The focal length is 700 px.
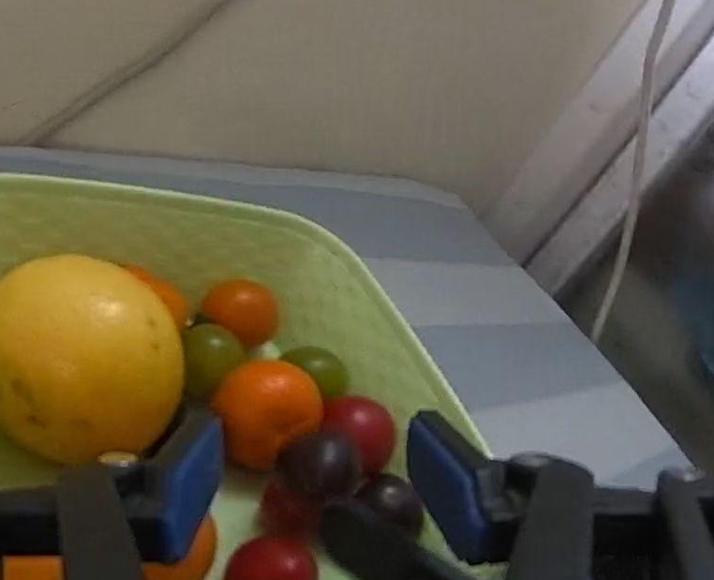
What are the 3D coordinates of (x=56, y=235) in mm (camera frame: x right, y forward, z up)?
(-106, 230, 19)

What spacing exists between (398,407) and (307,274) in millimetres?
70

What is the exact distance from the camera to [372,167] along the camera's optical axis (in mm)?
500

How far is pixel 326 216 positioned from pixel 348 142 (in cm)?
7.4

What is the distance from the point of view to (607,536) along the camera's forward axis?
94 mm

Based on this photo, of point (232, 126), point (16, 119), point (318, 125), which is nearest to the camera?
point (16, 119)

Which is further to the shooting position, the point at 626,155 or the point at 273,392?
the point at 626,155

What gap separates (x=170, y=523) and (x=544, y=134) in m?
0.56

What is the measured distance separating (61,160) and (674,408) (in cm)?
53.5

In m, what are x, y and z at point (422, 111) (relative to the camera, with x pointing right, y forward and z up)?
(0.047, 0.481, 0.125)

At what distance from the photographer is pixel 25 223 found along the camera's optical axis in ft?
0.72

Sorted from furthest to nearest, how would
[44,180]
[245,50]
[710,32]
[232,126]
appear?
[710,32], [232,126], [245,50], [44,180]

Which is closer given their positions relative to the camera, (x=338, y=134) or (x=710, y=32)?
(x=338, y=134)

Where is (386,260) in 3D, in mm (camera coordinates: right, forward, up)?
(18, 419, 18)

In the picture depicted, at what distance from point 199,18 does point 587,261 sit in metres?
0.43

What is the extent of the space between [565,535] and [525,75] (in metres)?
0.49

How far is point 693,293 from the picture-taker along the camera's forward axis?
56.3 cm

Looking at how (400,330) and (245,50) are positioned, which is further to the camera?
(245,50)

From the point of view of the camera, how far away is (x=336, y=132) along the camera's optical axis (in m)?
0.45

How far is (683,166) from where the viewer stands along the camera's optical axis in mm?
559

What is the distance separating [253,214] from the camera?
0.28 meters

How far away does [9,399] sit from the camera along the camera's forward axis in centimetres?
16.5

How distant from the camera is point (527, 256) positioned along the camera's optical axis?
650mm
